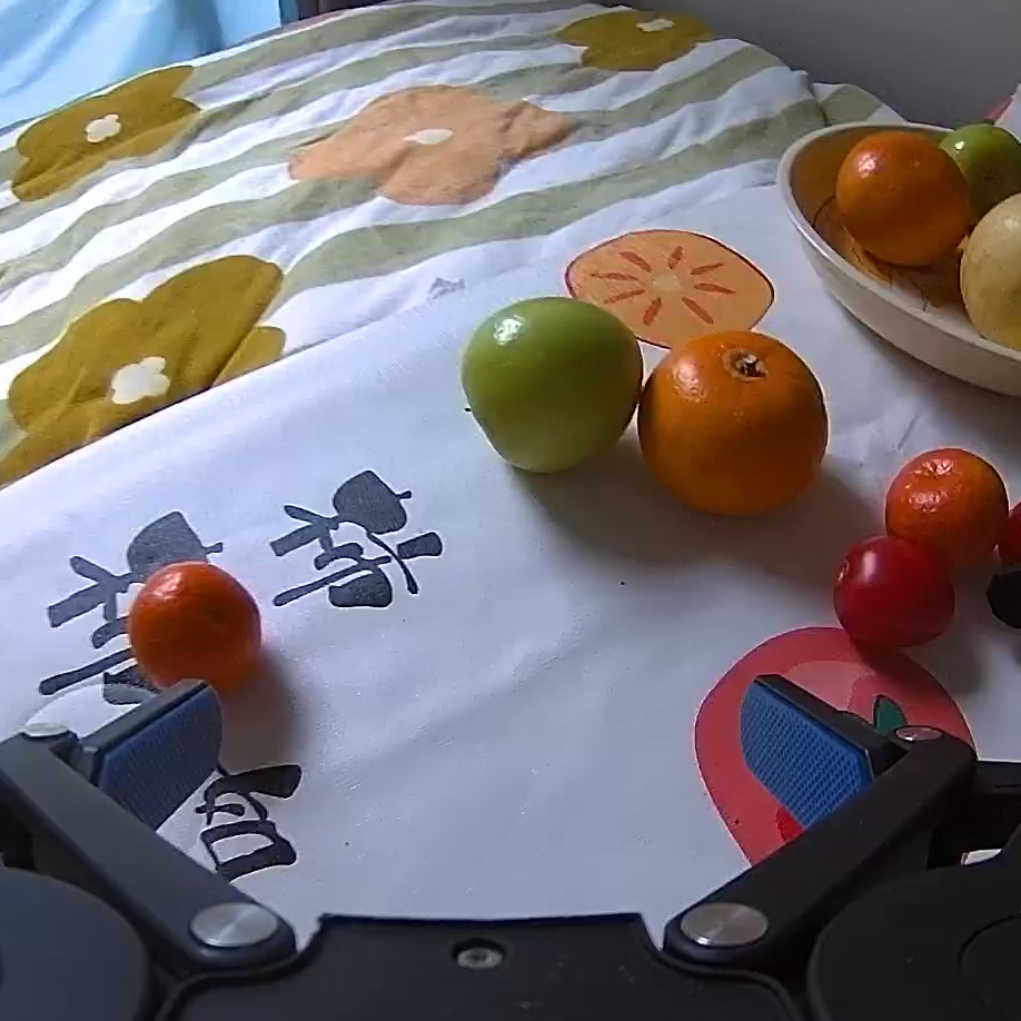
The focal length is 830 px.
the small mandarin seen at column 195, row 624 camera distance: 0.207m.
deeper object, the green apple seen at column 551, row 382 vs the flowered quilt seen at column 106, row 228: The flowered quilt.
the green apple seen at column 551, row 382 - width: 0.055m.
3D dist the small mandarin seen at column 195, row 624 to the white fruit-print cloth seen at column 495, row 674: 0.081m.
